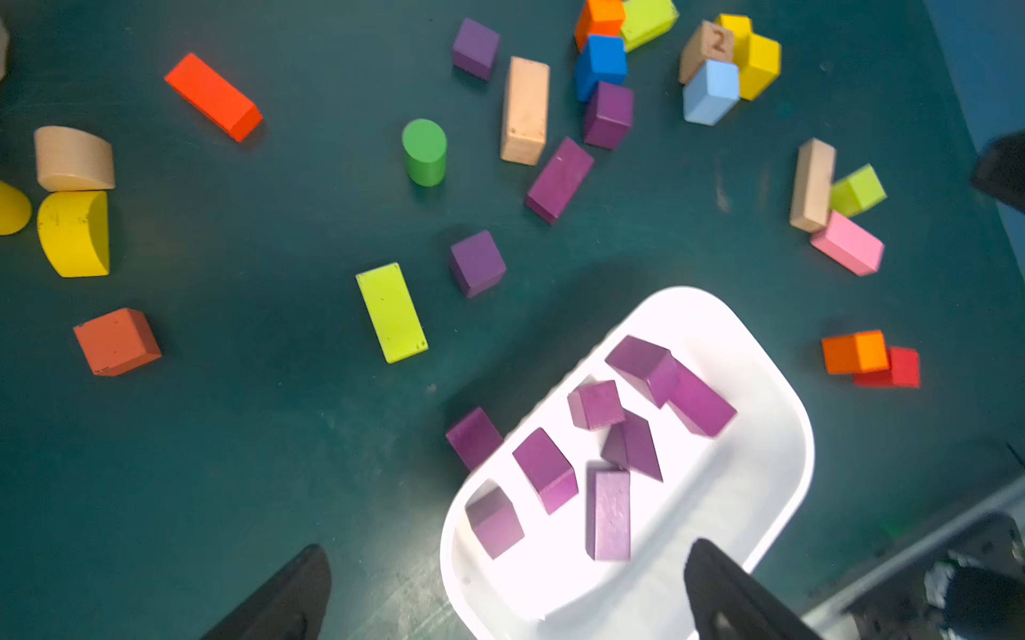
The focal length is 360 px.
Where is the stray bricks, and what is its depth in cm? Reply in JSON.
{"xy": [559, 180], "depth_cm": 27.8}
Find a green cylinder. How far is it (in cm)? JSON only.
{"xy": [424, 152], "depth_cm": 24.3}
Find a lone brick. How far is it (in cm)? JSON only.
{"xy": [474, 437], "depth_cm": 23.6}
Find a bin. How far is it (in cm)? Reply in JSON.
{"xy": [720, 499], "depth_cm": 27.4}
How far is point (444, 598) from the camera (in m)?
0.250
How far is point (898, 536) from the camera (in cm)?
33.0
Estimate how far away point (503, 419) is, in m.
0.269
